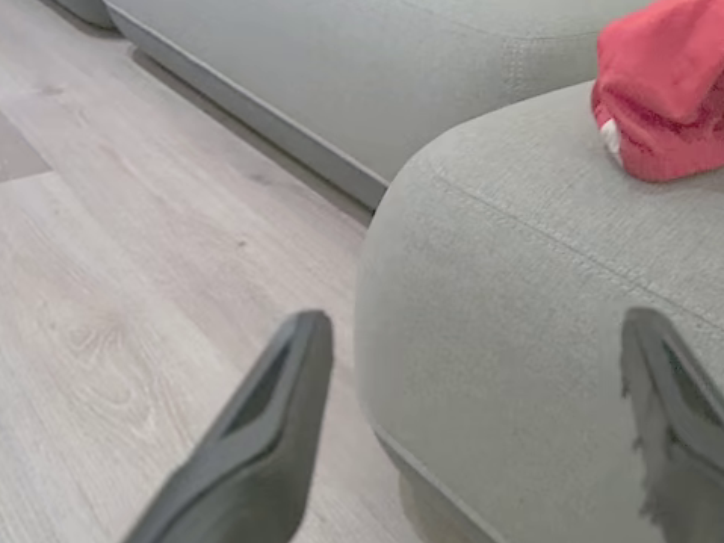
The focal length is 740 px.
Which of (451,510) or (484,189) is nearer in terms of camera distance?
(484,189)

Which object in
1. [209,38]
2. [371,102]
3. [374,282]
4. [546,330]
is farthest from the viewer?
[209,38]

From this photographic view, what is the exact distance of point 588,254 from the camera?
41.4 centimetres

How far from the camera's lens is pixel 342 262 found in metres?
1.012

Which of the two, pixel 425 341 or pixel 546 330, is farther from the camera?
pixel 425 341

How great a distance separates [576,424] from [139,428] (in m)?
0.496

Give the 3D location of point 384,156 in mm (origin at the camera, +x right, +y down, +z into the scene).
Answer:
(28, -145, 935)

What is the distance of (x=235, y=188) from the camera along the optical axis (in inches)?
46.96

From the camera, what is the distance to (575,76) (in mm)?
774

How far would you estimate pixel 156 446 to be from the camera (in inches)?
29.66

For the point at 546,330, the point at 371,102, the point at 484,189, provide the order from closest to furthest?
the point at 546,330 → the point at 484,189 → the point at 371,102

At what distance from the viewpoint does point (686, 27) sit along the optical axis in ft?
1.267

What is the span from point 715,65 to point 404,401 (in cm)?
32.0

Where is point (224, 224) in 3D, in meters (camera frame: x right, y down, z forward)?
(-0.192, -0.068, 1.098)

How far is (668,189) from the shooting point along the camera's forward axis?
1.399 feet

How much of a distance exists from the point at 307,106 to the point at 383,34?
20.9 centimetres

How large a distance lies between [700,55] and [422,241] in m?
0.216

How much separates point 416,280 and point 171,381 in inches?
16.10

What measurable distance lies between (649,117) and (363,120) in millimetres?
576

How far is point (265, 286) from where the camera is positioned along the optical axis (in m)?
0.969

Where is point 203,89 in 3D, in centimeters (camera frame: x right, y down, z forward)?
(-28.1, -32.8, 138.4)

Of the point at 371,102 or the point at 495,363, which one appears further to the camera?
the point at 371,102

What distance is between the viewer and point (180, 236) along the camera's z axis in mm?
1070
